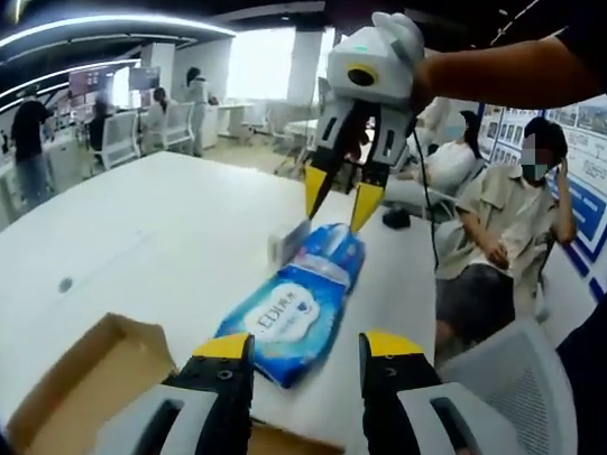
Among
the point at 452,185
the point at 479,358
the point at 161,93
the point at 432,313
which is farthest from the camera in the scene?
the point at 161,93

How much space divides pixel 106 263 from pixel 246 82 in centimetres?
521.7

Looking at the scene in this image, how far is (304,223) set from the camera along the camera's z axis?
17.44 inches

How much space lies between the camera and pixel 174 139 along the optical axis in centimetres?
251.0

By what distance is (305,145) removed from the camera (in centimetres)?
232.2

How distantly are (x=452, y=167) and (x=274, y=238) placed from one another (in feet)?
4.99

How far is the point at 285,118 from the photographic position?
13.983 feet

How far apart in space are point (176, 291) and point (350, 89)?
0.36 metres

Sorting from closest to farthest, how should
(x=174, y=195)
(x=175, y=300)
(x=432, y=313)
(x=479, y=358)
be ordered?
(x=479, y=358)
(x=175, y=300)
(x=432, y=313)
(x=174, y=195)

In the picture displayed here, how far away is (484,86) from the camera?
17.7 cm

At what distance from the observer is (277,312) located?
286 millimetres

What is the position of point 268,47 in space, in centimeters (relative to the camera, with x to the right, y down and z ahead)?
(-76.8, -386.4, 397.5)

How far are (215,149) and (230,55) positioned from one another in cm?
265.7

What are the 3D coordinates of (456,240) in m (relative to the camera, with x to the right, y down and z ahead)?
(0.667, 0.055, 0.882)

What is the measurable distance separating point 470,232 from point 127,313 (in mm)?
1124

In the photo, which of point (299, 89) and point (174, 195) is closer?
point (174, 195)

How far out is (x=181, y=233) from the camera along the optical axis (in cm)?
45.4

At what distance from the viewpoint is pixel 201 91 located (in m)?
2.74

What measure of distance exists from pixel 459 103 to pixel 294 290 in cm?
434.8

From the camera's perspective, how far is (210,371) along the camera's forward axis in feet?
0.22

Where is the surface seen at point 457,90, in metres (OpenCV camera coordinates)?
(0.178, -0.161, 0.199)

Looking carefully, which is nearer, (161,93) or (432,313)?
(432,313)

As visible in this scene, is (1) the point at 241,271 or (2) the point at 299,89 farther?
(2) the point at 299,89
